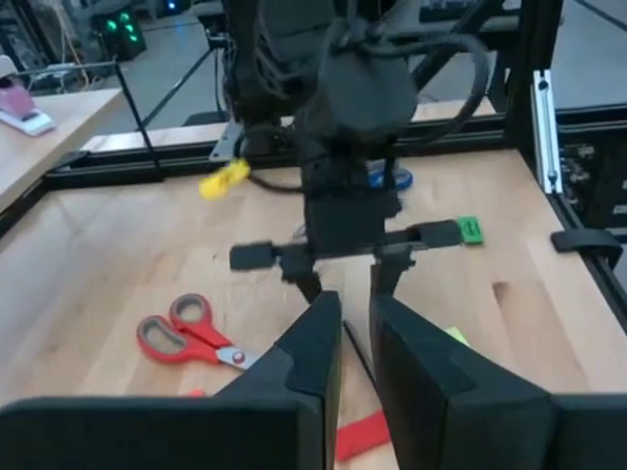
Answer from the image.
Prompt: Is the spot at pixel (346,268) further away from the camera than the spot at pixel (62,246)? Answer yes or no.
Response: no

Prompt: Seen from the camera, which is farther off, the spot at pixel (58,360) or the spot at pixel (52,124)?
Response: the spot at pixel (52,124)

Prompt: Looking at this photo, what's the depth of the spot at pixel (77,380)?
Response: roughly 38.2 centimetres

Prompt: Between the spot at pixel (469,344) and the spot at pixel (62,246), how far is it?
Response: roughly 51.2 centimetres

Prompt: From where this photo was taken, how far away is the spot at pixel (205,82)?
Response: roughly 356.0 centimetres

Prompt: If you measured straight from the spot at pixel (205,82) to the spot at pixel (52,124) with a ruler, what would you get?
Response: roughly 335.0 centimetres

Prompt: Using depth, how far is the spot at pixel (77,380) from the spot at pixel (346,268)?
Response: roughly 27.5 centimetres

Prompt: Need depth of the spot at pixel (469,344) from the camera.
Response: roughly 35.2 centimetres

